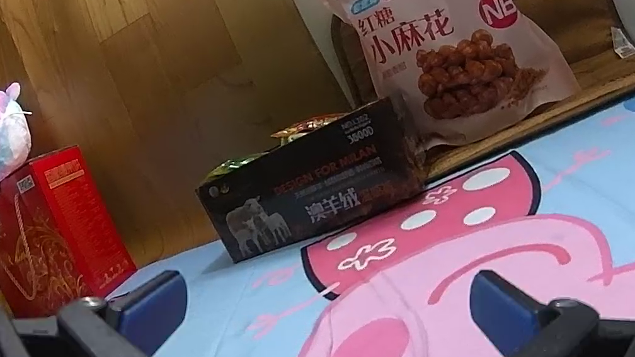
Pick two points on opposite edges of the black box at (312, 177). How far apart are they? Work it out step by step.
Physical size: about 8.6 cm
Edges: (294, 139), (337, 228)
Size in the image = sqrt((337 - 294)^2 + (228 - 139)^2) = 99 px
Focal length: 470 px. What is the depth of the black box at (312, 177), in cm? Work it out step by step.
Distance = focal length * physical size / size in the image = 470 * 8.6 / 99 = 40.8 cm
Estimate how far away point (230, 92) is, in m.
0.573
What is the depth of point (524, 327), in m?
0.098
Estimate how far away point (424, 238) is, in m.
0.306
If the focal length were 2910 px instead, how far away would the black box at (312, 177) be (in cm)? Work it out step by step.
Distance = focal length * physical size / size in the image = 2910 * 8.6 / 99 = 252.8 cm
